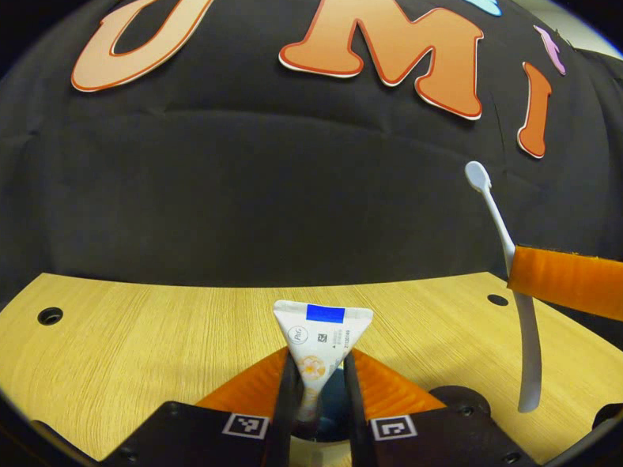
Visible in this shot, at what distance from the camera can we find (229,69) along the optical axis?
281mm

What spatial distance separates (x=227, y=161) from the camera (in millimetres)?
345

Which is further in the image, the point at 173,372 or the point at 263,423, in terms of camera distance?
the point at 173,372

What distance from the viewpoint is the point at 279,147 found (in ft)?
1.157

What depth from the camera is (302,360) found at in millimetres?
112

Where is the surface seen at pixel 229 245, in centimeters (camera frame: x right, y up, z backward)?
(-13.6, -2.2, -40.3)

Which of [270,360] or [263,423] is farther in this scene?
[270,360]

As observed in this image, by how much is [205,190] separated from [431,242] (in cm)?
44.7

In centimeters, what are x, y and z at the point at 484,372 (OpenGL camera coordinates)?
(25.0, -22.6, -24.8)

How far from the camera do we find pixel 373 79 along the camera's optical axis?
328 millimetres

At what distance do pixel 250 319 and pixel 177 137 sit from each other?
0.336 m

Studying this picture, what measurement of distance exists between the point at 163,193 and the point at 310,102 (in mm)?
272

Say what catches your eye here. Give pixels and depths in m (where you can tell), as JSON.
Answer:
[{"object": "desktop", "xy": [143, 331], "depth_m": 0.285}, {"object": "cup", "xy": [330, 418]}, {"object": "toothpaste", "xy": [319, 339], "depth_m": 0.120}, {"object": "toothbrush", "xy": [526, 354]}]

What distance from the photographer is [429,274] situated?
537mm

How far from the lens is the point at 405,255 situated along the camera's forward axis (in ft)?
1.617

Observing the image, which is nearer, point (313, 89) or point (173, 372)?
point (173, 372)

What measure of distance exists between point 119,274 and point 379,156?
53.2 cm

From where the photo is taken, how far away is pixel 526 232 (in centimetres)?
57.0
